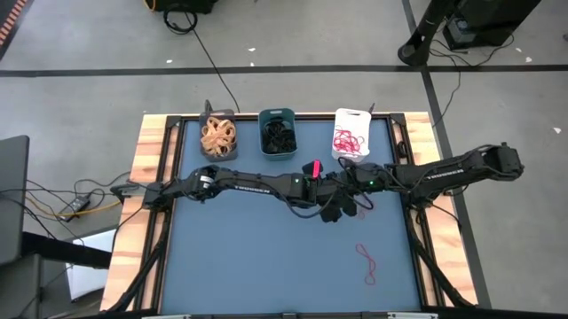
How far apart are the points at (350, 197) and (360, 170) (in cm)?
12.8
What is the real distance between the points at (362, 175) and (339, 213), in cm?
13.2
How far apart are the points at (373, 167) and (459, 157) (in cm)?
21.6
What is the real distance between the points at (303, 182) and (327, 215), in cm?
18.5
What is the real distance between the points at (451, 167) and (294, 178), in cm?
41.3
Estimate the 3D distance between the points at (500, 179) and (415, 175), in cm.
19.7
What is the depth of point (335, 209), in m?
0.84
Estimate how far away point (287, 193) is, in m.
0.70
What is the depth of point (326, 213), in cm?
85.2
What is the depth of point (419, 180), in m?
0.79
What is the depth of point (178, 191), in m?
0.81
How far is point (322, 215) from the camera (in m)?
0.86
